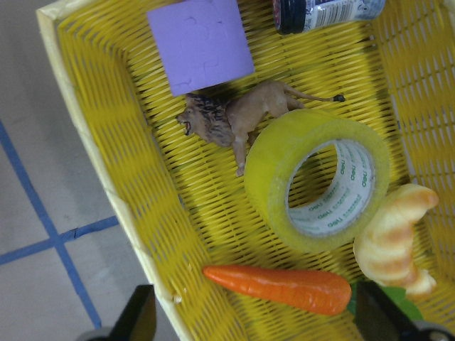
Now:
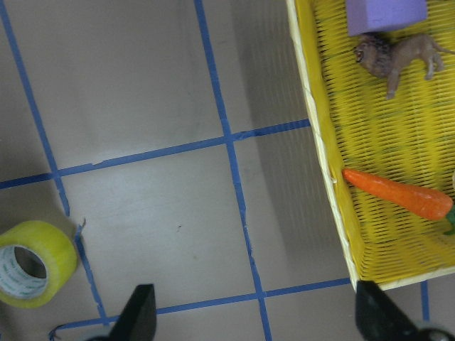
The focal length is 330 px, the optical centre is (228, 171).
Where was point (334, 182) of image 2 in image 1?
[178, 300]
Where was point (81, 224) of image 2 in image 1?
out of view
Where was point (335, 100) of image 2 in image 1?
[181, 176]
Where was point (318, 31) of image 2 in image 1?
[140, 92]
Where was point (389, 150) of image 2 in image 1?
[266, 227]
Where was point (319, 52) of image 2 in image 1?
[147, 119]
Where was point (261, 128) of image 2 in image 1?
[95, 223]
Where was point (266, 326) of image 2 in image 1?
out of view
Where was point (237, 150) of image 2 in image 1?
[72, 252]
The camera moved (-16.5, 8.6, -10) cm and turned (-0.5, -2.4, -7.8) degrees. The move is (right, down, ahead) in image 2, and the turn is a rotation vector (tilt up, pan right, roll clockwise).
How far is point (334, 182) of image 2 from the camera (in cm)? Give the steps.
In image 1: (178, 300)
Lens distortion: small
Without the rotation = (178, 300) rotated by (0.5, 2.4, 7.8) degrees = (176, 289)
Shift in x = 176 − 334 = -158 px
Pixels from centre = 176 − 228 = -52 px
Depth = (focal length × move right − pixels from centre × move ahead) / shift = (330 × (-16.5) − (-52) × (-10)) / (-158) = (-5445 − 520) / (-158) = -5965 / (-158) = 37.8 cm
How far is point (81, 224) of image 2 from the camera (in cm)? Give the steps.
In image 1: out of view, so can't triangulate
Depth by eye ≈ 47.4 cm
